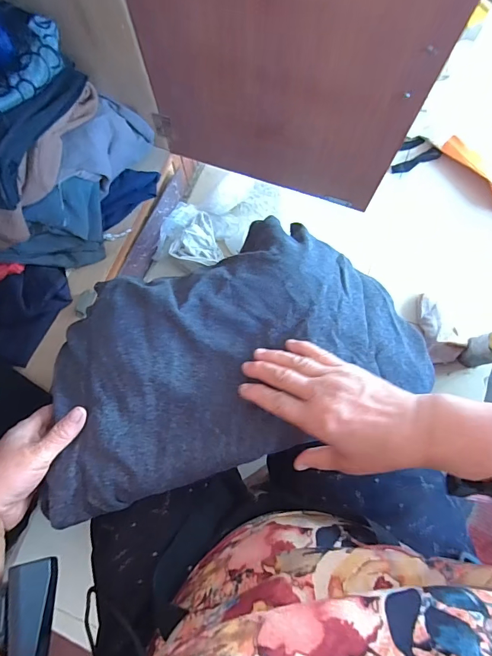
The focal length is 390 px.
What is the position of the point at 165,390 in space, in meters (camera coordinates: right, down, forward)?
(-0.078, 0.061, 0.382)

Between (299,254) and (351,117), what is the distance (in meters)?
0.285

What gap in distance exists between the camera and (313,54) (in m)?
0.496

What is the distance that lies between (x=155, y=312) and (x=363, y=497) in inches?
10.86

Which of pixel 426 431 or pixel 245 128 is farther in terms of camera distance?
pixel 245 128

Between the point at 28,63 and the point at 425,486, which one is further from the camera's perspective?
the point at 28,63

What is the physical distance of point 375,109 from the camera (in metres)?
0.542

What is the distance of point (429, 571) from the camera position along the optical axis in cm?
26.5

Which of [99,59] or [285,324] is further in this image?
[99,59]

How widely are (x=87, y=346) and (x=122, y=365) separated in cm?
5.9

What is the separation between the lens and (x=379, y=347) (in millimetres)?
400

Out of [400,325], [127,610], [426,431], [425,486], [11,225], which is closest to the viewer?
[426,431]

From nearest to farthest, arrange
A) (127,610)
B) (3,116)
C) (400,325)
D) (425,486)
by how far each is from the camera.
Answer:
(127,610) → (425,486) → (400,325) → (3,116)

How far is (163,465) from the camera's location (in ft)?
1.157

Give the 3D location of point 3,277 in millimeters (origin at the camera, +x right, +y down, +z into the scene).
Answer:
(-422, -87, 681)

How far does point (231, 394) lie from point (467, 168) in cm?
90.9

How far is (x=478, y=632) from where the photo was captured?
0.199m

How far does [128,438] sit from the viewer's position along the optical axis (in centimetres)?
36.3

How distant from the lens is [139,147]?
758 millimetres

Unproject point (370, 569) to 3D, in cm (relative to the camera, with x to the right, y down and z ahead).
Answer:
(8.7, 16.8, 27.3)

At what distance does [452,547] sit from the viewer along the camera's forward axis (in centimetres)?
36.7

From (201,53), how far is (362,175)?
31.2cm

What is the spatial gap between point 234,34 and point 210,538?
0.601 metres
